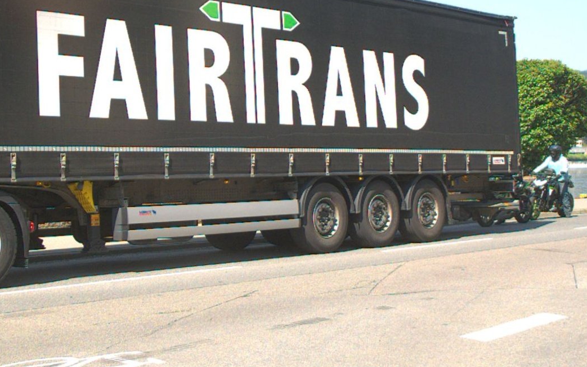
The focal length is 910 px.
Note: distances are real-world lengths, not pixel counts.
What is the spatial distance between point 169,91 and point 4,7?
8.40ft

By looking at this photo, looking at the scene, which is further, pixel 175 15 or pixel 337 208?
pixel 337 208

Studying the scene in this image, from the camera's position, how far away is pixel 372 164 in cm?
1460

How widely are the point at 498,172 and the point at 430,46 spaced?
11.6 ft

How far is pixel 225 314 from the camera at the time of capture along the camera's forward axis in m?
8.48

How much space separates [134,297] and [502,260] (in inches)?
218

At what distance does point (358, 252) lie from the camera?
13954 millimetres

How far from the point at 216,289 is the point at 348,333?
105 inches

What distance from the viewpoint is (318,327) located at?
796 cm

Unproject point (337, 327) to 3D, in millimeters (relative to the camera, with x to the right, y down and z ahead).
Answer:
(376, 1185, 7946)

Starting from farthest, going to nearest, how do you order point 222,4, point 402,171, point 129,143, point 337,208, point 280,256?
point 402,171 > point 337,208 > point 280,256 > point 222,4 > point 129,143

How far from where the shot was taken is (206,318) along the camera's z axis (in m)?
8.34

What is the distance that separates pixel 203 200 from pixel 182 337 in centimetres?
558

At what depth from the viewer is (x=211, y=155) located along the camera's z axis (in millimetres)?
12190

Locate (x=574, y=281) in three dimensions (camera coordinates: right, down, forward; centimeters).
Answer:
(317, 106, 1072)

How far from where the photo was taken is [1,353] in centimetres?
681

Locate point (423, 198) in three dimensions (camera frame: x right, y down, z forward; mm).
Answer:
(2231, 243, 16021)

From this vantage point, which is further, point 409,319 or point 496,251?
point 496,251

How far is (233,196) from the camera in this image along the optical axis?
13.4 meters

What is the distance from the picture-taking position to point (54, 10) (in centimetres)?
1061

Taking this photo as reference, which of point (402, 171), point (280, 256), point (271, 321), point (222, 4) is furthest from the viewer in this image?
point (402, 171)

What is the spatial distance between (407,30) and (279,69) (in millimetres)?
3226

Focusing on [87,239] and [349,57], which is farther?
[349,57]
